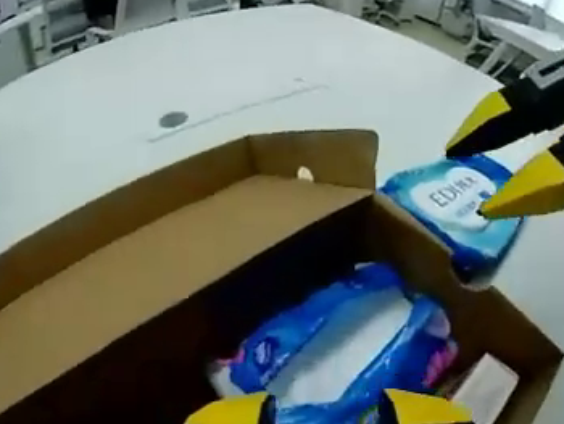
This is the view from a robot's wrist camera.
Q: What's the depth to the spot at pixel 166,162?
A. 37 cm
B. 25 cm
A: A
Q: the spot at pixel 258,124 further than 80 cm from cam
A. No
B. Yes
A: A
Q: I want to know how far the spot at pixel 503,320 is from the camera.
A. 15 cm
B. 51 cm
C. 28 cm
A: A
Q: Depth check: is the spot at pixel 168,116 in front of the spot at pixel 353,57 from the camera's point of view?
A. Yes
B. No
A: A
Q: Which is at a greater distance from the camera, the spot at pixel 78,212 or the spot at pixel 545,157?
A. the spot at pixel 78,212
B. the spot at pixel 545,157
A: A
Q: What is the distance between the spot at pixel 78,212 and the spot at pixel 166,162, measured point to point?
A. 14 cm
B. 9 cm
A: A
